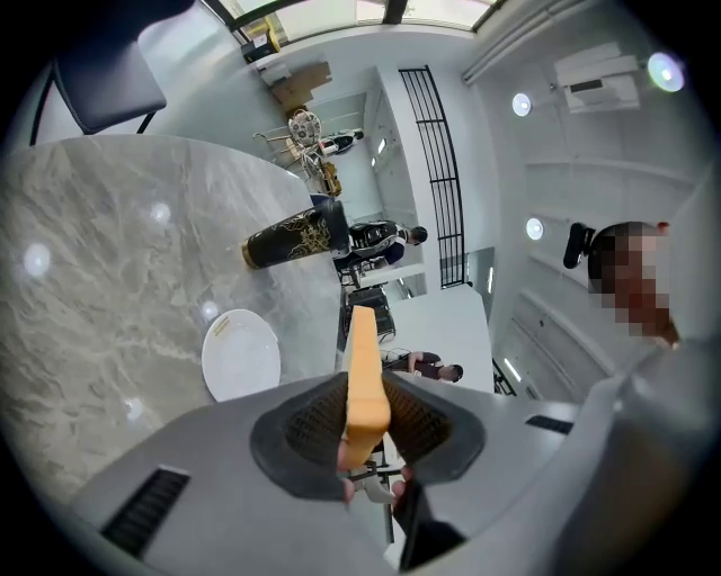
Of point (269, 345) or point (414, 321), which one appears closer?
point (269, 345)

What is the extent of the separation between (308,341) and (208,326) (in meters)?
0.284

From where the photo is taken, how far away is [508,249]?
13.432ft

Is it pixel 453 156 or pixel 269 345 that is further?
pixel 453 156

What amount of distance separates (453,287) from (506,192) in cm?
309.0

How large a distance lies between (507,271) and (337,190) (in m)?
6.531

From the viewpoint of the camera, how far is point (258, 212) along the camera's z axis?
0.336 m

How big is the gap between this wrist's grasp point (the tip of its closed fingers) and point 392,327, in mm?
3412

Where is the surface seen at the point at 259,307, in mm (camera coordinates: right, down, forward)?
(-186, 34, 285)

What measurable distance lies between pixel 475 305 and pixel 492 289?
191.6 centimetres

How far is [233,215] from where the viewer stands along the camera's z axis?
25.4 centimetres

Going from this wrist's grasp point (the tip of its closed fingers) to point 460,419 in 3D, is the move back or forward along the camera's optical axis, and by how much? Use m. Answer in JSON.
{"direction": "back", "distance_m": 0.058}

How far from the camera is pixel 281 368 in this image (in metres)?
0.293

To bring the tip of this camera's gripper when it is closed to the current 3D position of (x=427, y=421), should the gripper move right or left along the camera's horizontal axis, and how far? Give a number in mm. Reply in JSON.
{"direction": "right", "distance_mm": 21}

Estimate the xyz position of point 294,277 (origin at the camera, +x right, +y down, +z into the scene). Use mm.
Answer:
(-186, -33, 457)

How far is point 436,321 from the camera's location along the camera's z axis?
3.651 metres

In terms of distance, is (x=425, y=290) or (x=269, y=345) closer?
(x=269, y=345)

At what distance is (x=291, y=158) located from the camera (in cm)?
211.8

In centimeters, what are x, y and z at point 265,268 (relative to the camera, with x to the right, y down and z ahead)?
(-20.1, -4.4, 32.8)

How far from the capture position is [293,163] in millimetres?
2149

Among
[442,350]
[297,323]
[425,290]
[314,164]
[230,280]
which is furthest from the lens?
[425,290]

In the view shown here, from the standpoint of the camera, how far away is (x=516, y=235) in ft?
12.678

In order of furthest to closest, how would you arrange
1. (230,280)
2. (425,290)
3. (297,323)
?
(425,290) → (297,323) → (230,280)

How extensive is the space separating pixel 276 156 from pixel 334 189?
13.856 ft

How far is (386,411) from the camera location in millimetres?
86

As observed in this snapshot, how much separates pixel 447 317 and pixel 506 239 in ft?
10.183

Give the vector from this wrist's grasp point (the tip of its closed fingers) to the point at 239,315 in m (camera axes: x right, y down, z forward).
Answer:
(-0.188, -0.014, 0.109)
